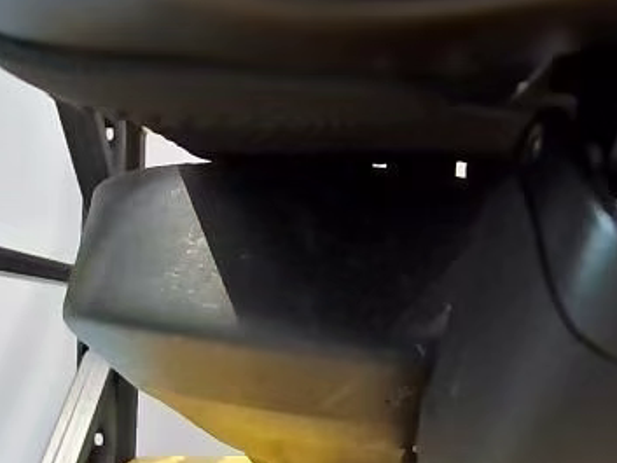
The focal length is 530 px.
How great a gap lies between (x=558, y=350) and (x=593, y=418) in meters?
0.010

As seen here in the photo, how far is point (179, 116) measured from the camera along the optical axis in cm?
7.3

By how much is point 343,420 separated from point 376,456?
0.066 ft

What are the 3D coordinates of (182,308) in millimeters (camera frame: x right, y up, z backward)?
(-21, -13, -94)

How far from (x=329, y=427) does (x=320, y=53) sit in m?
0.070

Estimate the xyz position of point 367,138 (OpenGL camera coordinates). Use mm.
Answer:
(9, 13, -76)

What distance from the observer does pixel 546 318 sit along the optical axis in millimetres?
61

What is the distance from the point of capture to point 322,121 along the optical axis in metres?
0.070

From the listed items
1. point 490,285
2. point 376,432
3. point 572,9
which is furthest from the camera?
point 376,432

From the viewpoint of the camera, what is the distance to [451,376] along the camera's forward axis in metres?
0.079

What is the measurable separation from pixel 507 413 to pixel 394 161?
43 millimetres

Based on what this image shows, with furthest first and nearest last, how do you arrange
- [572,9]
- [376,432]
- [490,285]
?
[376,432], [490,285], [572,9]

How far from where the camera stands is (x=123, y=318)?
0.099 metres

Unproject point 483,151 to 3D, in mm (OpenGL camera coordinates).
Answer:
(26, 12, -77)

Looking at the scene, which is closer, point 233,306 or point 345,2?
point 345,2

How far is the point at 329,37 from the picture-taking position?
0.056 meters

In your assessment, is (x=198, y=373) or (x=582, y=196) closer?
(x=582, y=196)

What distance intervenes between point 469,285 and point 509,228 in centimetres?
1.3

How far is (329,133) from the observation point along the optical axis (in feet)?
0.250

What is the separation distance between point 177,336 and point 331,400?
2.9cm

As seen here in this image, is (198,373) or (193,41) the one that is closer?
(193,41)

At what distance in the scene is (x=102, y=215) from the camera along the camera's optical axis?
109mm

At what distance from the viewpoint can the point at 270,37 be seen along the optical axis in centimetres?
5.7
